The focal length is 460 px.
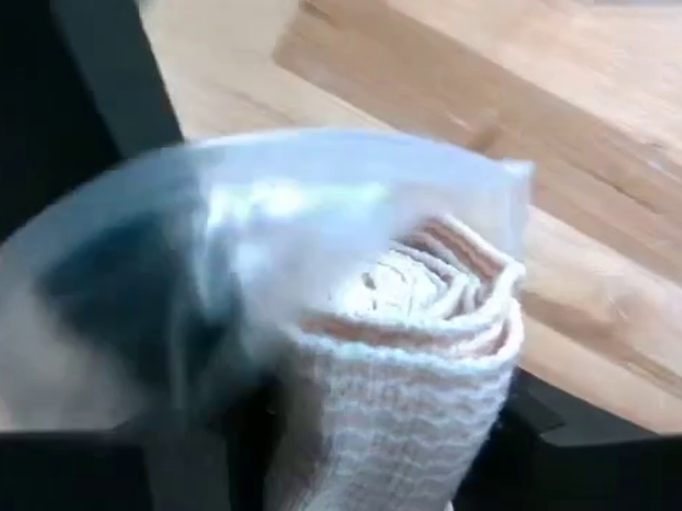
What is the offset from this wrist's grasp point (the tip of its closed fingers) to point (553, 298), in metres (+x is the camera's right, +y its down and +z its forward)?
(0.095, 0.001, 0.108)

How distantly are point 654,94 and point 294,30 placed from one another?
0.508ft

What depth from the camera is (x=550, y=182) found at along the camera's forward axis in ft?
0.686

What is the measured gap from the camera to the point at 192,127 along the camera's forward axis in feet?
0.670

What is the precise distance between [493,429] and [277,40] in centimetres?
18.3

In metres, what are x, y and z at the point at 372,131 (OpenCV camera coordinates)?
(0.014, -0.055, 0.205)

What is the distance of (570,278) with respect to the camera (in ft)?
0.709

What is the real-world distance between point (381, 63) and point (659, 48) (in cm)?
11.5

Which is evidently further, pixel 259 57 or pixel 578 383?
pixel 578 383

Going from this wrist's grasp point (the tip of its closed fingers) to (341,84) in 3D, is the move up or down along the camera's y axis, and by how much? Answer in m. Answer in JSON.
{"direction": "up", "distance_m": 0.094}

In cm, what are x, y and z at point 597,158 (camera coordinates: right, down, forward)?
(11.1, -4.2, 20.7)

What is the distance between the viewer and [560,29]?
0.651ft

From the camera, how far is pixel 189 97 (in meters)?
0.202

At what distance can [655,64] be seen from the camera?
20.1 cm

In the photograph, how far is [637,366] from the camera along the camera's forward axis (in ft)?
0.731

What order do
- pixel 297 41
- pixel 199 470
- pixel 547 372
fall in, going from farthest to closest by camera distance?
pixel 547 372, pixel 297 41, pixel 199 470

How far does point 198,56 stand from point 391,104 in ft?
0.290

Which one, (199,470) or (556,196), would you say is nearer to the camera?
(199,470)

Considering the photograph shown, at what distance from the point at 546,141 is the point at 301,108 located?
10.7cm

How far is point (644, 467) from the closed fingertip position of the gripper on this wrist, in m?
0.071

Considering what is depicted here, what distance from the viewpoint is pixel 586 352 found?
222 millimetres

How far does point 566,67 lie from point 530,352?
0.127m

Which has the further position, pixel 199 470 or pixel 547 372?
pixel 547 372

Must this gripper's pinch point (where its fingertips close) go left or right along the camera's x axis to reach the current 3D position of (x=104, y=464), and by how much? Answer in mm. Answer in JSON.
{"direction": "left", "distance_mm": 20}

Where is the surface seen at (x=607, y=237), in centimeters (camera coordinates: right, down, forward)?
(11.8, -0.8, 21.3)

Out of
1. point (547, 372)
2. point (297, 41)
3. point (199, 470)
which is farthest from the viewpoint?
point (547, 372)

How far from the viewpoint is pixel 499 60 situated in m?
0.200
